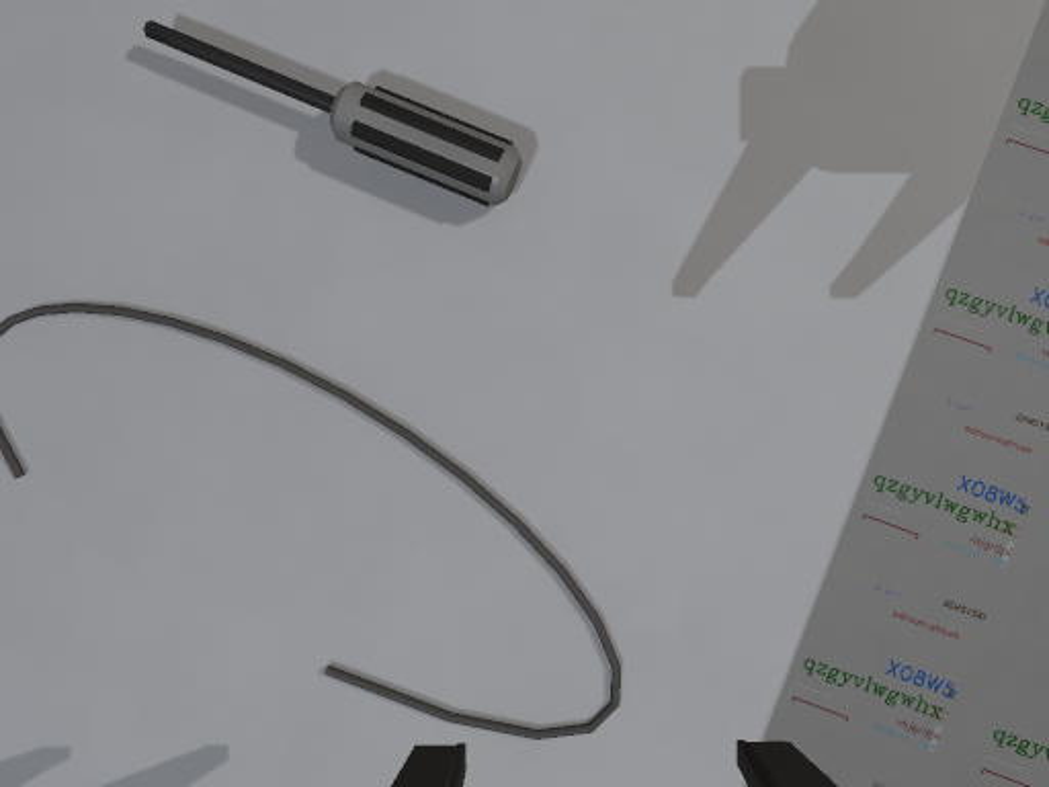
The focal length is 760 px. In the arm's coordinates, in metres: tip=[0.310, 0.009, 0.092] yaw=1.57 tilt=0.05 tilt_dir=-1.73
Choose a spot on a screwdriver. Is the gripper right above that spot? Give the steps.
Screwdriver: at (386, 126)
Where the gripper would land: (583, 547)
Gap right in the picture ≈ -0.064 m
Gap up in the picture ≈ 0.147 m
Picture right, in the arm's axes = (cos(yaw), sin(yaw)) = (cos(1.57), sin(1.57)) = (0.001, 1.000)
Picture up, in the arm's axes = (-sin(yaw), cos(yaw)) = (-1.000, 0.001)
Move = gap right × picture right + gap up × picture up = -0.064 × (0.001, 1.000) + 0.147 × (-1.000, 0.001) = (-0.147, -0.064) m
Goal = tip + move = (0.310, 0.009) + (-0.147, -0.064) = (0.163, -0.055) m
Length of the move = √((-0.147)² + (-0.064)²) = 0.160 m
Lined up (within 0.02 m)? 0.160 ≥ 0.02, so no
